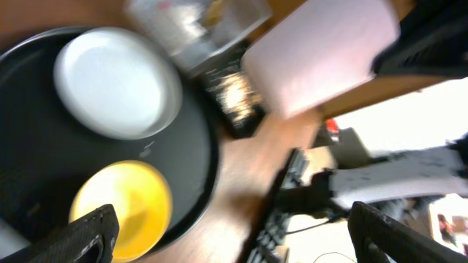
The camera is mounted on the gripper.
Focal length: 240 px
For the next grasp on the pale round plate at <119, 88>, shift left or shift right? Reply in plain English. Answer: For alignment with the pale round plate at <119, 88>, the direction of travel is left.
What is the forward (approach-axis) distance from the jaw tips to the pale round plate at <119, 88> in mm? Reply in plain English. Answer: The along-axis distance from the fingertips to the pale round plate at <119, 88> works out to 311 mm.
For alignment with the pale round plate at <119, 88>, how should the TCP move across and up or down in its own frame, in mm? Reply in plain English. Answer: The in-plane displacement from the gripper axis to the pale round plate at <119, 88> amounts to 190 mm left and 36 mm down.
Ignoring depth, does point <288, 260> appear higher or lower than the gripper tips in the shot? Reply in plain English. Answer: In the shot, point <288, 260> appears lower than the gripper tips.
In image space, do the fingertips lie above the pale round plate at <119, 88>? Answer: No.
